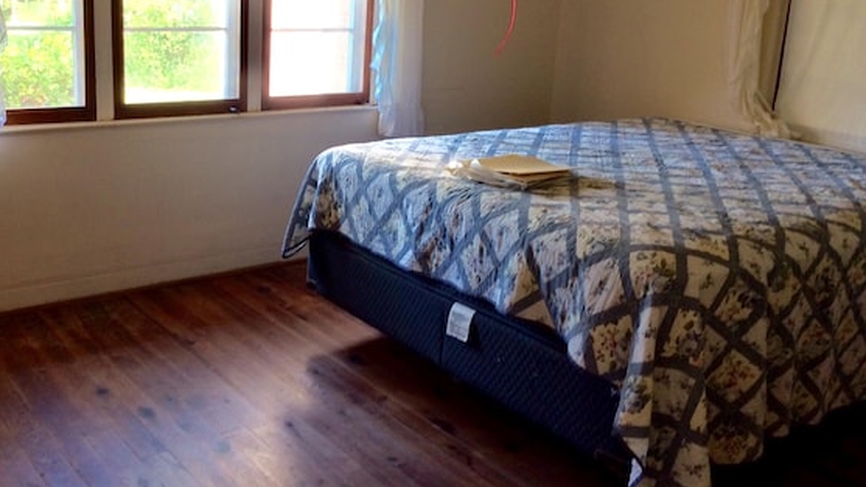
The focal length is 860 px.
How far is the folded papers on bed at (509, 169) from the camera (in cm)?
275.4
